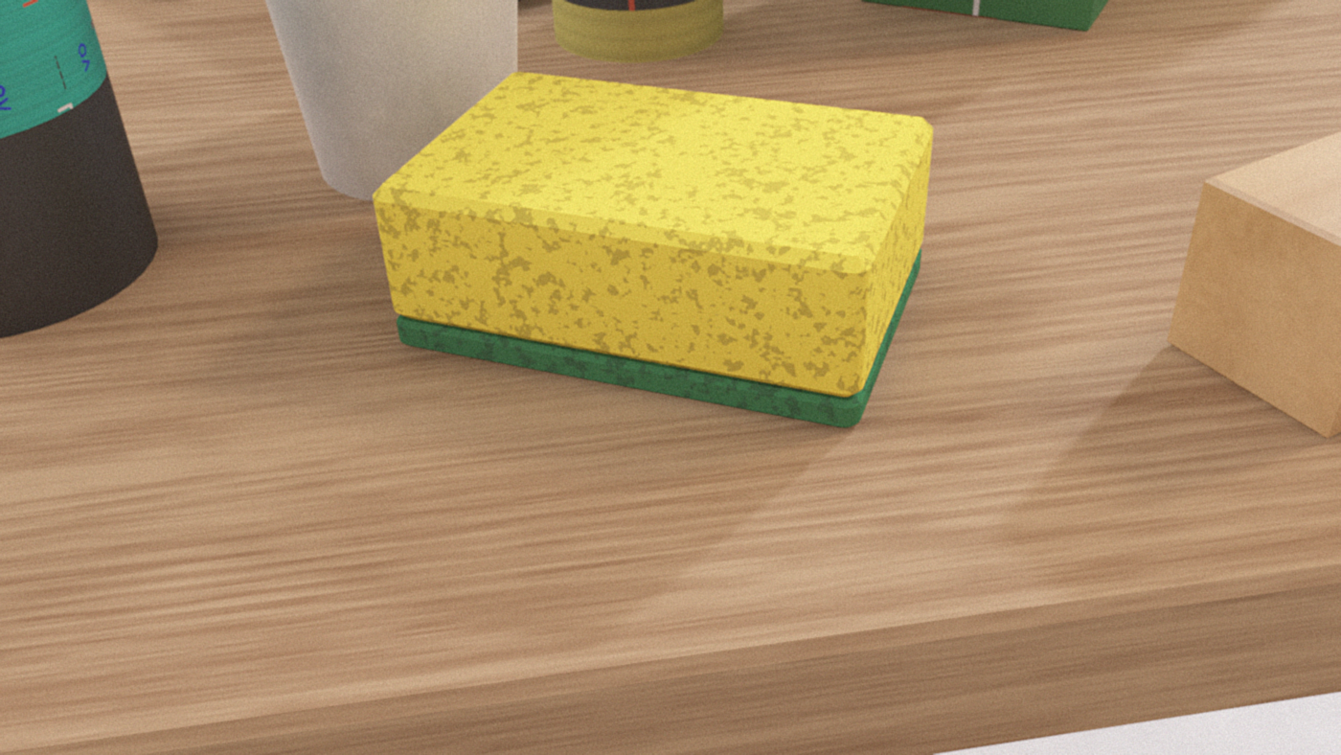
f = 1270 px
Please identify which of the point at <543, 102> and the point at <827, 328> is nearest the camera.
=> The point at <827, 328>
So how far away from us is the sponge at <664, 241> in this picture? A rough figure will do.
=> About 21 cm
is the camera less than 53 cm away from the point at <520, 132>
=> Yes
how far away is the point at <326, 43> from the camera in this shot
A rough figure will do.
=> About 27 cm
